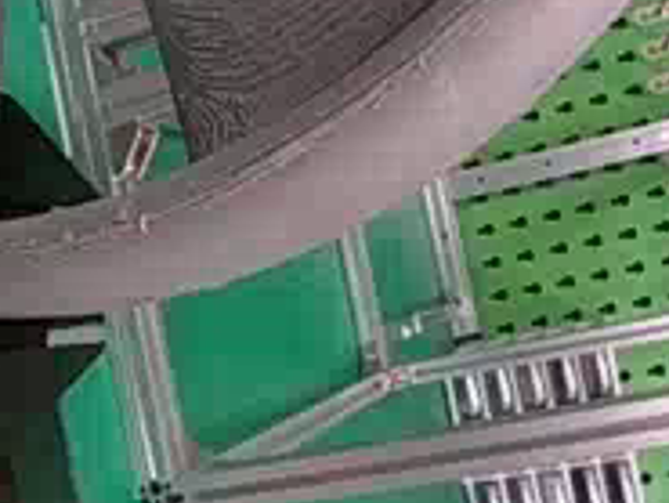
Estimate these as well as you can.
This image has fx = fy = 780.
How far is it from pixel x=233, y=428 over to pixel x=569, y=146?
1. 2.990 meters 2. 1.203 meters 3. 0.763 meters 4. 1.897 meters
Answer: 3. 0.763 meters
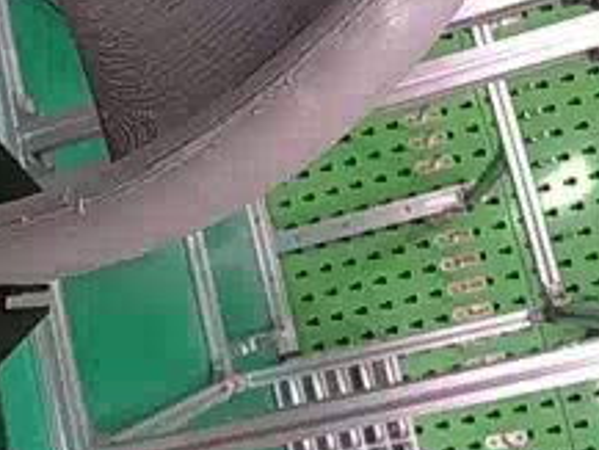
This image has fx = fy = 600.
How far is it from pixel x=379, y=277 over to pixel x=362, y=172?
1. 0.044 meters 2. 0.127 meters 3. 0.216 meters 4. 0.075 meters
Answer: 3. 0.216 meters
